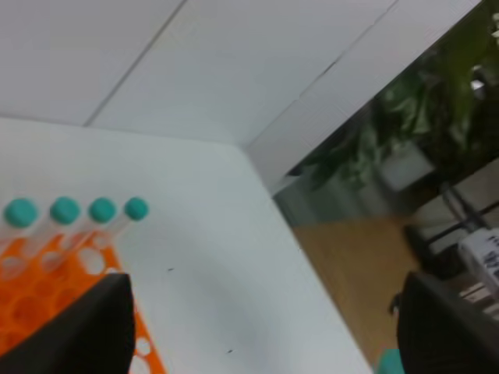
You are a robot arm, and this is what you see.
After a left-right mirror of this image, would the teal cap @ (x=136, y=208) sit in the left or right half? right
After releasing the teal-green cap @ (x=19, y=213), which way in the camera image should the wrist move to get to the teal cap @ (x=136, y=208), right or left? right
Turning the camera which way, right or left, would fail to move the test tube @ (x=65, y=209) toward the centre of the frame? right
